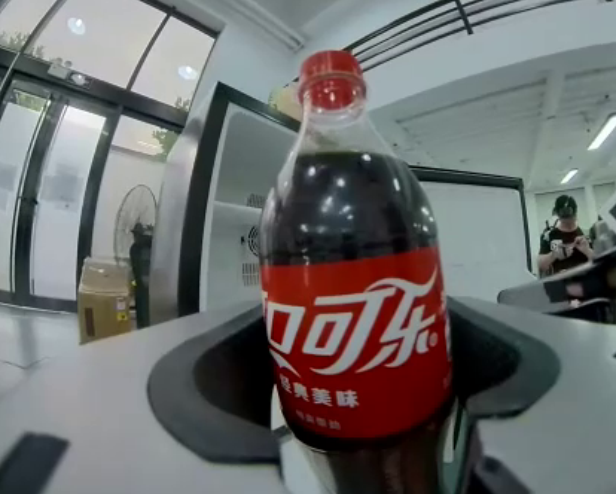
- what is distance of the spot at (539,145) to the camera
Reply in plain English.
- 7 ft, roughly.
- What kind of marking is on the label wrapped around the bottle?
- The label has large white Chinese characters in a flowing style, with smaller lettering below.
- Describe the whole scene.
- A soda bottle with a red cap stands upright close to the camera, with dark gripper parts around it. Behind it is a bright indoor space with white cabinets edged in black, tall glass doors, a cardboard box and a standing fan. A person in dark clothing stands in the background on the right.
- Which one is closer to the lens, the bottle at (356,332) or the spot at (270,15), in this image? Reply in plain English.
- The bottle at (356,332) is closest.
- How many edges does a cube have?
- A cube has twelve edges.
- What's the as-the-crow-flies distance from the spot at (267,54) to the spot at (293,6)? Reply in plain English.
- I'd say 3 ft.
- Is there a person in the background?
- Yes, on the right side.
